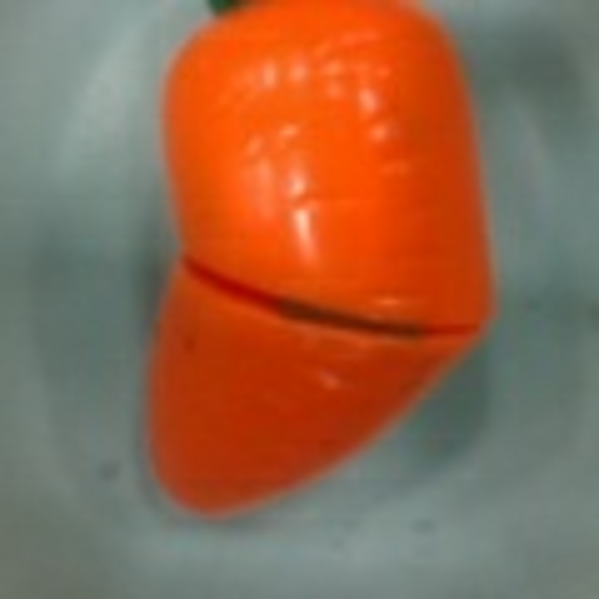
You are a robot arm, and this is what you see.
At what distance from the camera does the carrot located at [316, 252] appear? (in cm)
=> 7.2 centimetres
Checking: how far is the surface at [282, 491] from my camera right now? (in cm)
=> 9.3 centimetres
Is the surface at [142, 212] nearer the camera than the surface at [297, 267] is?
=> Nope
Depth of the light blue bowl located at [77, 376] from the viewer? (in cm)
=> 11.1 centimetres
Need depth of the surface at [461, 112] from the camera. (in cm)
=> 7.7 centimetres
